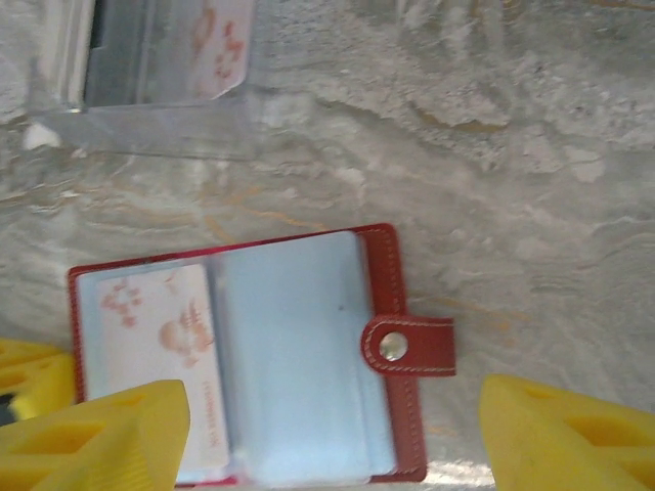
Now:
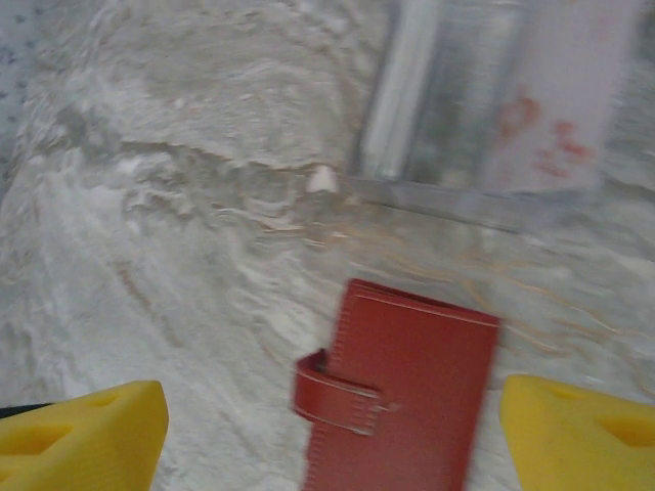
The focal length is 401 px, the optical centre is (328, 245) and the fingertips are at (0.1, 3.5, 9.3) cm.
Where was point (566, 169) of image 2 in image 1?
[230, 68]
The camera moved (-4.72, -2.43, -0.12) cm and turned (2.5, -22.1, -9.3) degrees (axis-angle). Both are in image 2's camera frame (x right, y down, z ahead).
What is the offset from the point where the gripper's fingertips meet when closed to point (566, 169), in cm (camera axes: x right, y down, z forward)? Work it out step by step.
In image 1: (230, 68)
Lens distortion: small
Corrected for the turn = (230, 68) rotated by (-2.5, 22.1, 9.3) degrees = (415, 89)
Shift in x = 415 − 566 = -151 px
Pixels from centre = 415 − 328 = 87 px
Depth = (focal length × move right − pixels from centre × move ahead) / shift = (401 × (-4.72) − 87 × (-0.12)) / (-151) = (-1892.72 − (-10.44)) / (-151) = -1882.28 / (-151) = 12.5 cm
Right of the camera = (x − centre x) × depth / focal length = (566 − 328) × 12.5 / 401 = 7.4 cm
Down from the camera = (y − centre y) × depth / focal length = (169 − 245) × 12.5 / 401 = -2.4 cm
Offset = (right, down, depth) − fingertips = (7.4, -2.4, 12.5) − (0.1, 3.5, 9.3) = (7.3, -5.9, 3.2) cm
Would the fingertips close on that exact spot? no
